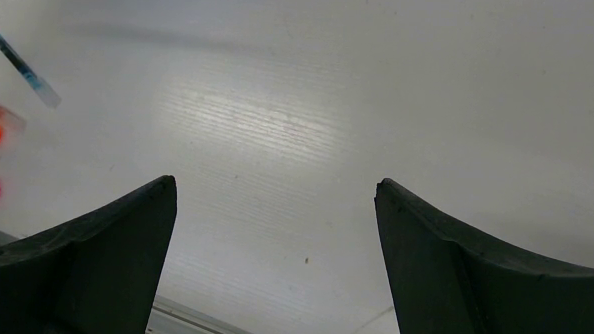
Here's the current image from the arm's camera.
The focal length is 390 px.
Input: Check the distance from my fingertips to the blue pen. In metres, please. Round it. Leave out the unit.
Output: 0.43
